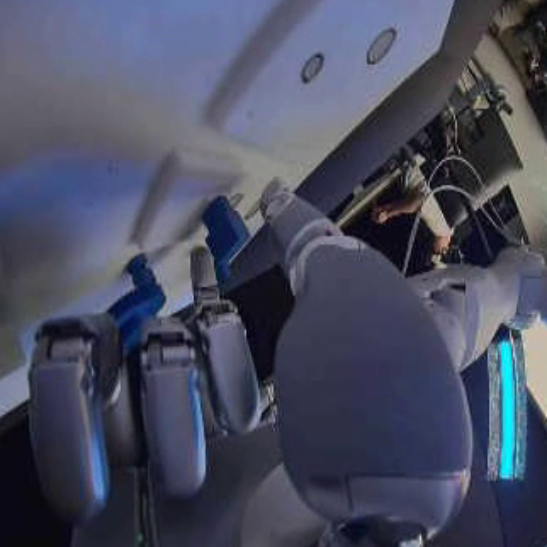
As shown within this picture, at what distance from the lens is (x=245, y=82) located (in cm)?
7.5

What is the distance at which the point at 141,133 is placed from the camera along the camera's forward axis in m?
0.066

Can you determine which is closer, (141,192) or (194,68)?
(194,68)

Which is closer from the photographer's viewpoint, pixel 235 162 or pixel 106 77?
pixel 106 77

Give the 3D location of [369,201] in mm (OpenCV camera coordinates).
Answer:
(633, -388, 1420)

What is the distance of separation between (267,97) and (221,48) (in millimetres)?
29

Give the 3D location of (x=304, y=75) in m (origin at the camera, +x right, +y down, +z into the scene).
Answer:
(0.014, -0.071, 0.088)

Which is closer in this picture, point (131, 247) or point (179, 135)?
point (179, 135)

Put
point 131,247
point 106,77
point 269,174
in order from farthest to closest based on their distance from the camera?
point 269,174, point 131,247, point 106,77

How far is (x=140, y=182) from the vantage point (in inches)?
3.27

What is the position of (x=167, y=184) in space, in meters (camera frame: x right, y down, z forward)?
(-0.045, -0.031, 0.089)

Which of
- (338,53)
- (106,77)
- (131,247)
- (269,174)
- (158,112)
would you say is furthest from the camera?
(269,174)

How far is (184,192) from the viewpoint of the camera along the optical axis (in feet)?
0.331

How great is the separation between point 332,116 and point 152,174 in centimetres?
11.7

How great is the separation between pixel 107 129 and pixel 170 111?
0.073ft

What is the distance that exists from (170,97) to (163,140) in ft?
0.051

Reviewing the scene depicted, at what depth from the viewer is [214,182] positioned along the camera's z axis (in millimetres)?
115

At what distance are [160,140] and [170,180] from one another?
0.016 meters

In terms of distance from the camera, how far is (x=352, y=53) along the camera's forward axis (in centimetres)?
9.0

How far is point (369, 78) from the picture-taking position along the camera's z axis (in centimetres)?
12.2

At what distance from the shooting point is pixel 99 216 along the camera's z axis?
0.078 metres

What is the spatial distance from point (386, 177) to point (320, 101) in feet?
4.814

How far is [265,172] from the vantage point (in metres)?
0.149
